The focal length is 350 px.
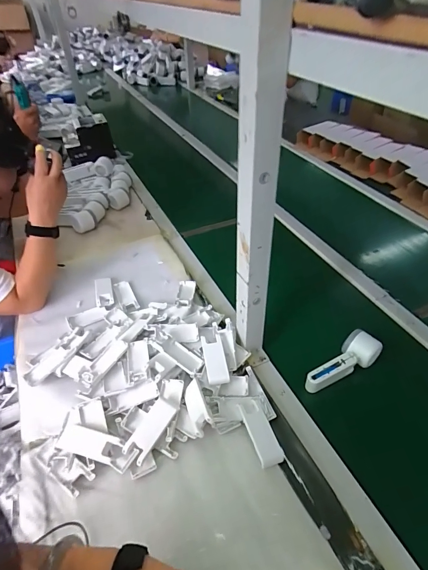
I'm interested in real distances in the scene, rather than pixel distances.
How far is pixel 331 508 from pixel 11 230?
2.637 feet

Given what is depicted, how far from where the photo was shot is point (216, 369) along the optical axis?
62.7 cm

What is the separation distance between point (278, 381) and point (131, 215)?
27.80 inches

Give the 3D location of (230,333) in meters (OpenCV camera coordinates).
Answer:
(0.031, 0.094, 0.675)

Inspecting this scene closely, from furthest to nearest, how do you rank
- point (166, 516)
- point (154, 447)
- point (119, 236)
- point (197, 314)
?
point (119, 236) > point (197, 314) > point (154, 447) > point (166, 516)

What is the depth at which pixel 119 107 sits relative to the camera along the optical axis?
205.5 cm

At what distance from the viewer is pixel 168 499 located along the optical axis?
1.645ft

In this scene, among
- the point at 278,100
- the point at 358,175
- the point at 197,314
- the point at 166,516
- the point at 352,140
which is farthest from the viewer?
the point at 352,140

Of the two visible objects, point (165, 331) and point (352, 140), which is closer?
point (165, 331)

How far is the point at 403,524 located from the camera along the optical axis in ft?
2.27

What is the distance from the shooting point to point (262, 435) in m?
0.56

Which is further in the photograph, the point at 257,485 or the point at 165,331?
the point at 165,331

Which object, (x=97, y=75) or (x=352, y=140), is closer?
(x=352, y=140)

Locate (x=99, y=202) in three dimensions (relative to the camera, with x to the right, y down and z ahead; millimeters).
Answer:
(-356, -259, 1084)

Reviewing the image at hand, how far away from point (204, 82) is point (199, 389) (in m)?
2.15

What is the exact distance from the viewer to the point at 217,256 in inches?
44.56

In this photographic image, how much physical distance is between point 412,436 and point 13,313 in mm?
966

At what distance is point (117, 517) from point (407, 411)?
63.5cm

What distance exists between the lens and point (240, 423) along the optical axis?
574 mm

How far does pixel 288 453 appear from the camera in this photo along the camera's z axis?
54.3 centimetres

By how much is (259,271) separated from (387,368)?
0.46m

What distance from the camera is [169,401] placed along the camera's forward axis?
58.2 cm

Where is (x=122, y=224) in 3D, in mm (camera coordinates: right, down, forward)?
(-277, -184, 1050)
